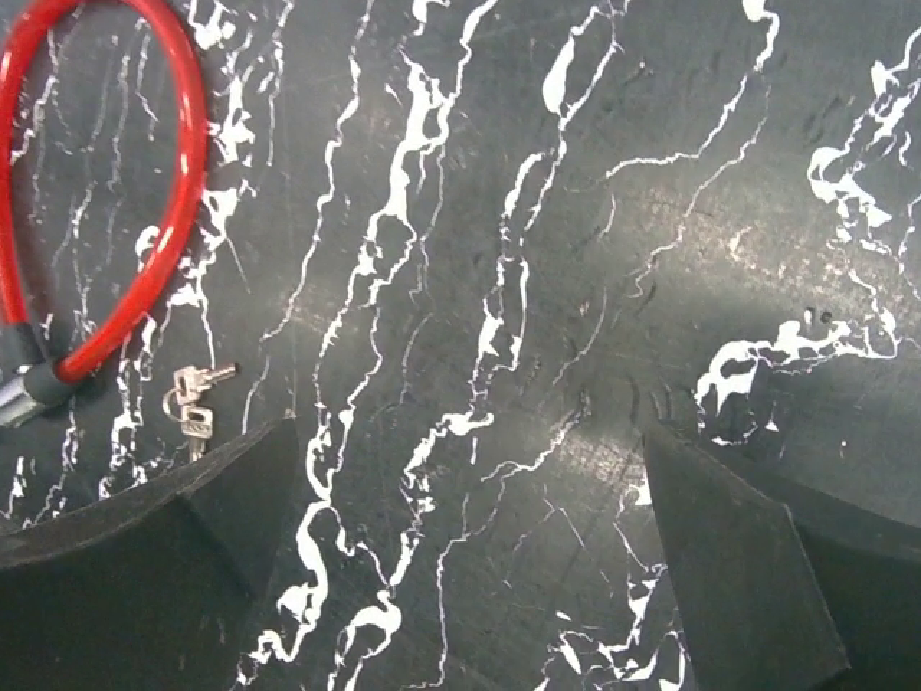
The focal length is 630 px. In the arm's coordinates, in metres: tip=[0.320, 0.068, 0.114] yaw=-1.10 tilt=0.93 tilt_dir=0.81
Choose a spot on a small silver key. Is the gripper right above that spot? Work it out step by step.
Small silver key: at (196, 380)
Where the gripper would land: (574, 398)
Gap right in the image ≈ -0.194 m
Gap up in the image ≈ 0.002 m
Image right, in the arm's axes = (cos(yaw), sin(yaw)) = (cos(-1.10), sin(-1.10)) = (0.454, -0.891)
Image up, in the arm's axes = (-sin(yaw), cos(yaw)) = (0.891, 0.454)
Move = gap right · image right + gap up · image up = -0.194 · (0.454, -0.891) + 0.002 · (0.891, 0.454) = (-0.086, 0.174) m
Goal = tip + move = (0.320, 0.068) + (-0.086, 0.174) = (0.234, 0.242) m
Length of the move = √((-0.086)² + 0.174²) = 0.194 m
Lined up (within 0.02 m)? 0.194 ≥ 0.02, so no
